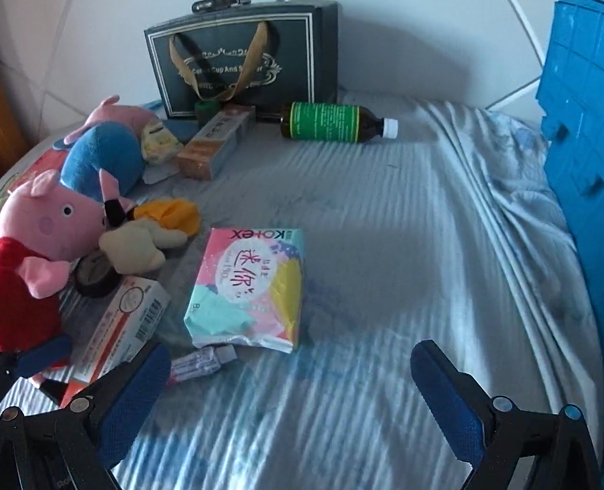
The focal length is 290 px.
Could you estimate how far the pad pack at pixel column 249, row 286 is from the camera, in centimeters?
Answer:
~17.5 cm.
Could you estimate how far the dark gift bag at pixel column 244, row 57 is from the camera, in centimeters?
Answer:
~31.9 cm.
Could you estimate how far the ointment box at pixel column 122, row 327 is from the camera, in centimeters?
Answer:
~17.8 cm.
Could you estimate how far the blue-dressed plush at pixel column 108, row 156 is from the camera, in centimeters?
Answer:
~25.6 cm.
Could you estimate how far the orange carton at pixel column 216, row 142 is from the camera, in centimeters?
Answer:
~31.9 cm.
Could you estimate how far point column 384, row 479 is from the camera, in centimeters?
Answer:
~13.4 cm.
